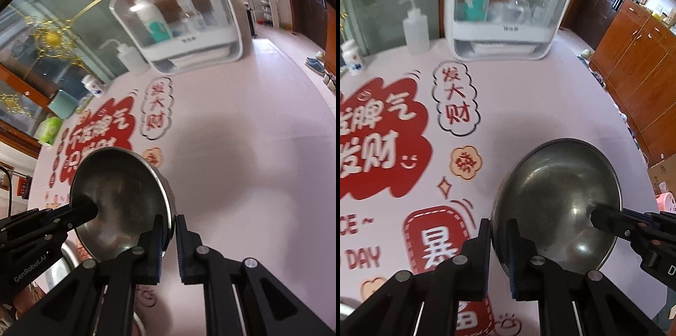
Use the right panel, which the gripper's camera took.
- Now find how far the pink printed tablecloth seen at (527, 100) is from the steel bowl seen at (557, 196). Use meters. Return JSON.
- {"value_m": 0.27}
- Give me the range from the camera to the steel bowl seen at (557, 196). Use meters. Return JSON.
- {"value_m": 0.15}
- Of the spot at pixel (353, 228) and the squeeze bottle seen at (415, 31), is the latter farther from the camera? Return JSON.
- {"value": true}
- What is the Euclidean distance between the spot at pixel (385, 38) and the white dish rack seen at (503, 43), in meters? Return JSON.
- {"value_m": 0.38}
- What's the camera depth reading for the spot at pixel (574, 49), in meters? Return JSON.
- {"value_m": 1.96}
